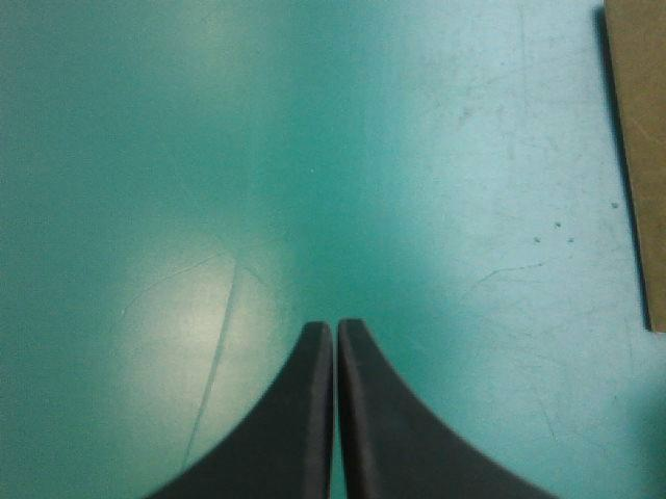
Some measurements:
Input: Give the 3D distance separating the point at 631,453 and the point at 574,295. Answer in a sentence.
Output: The distance separating the point at 631,453 and the point at 574,295 is roughly 8.3 centimeters.
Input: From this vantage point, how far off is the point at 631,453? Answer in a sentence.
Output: From where the picture was taken, the point at 631,453 is about 26.5 centimeters away.
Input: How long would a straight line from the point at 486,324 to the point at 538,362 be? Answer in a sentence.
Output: The direct distance between the point at 486,324 and the point at 538,362 works out to 3.2 centimeters.
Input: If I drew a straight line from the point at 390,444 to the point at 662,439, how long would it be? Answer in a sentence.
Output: The vector from the point at 390,444 to the point at 662,439 has a length of 26.4 centimeters.
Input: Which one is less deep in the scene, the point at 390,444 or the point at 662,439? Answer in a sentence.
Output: Of the point at 390,444 and the point at 662,439, the one in front from the camera's view is the point at 390,444.
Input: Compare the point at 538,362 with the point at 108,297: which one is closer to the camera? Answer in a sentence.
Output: Between the point at 538,362 and the point at 108,297, the one more in the foreground is the point at 538,362.
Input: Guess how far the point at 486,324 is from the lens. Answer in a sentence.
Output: The camera sees the point at 486,324 at a depth of 28.3 centimeters.
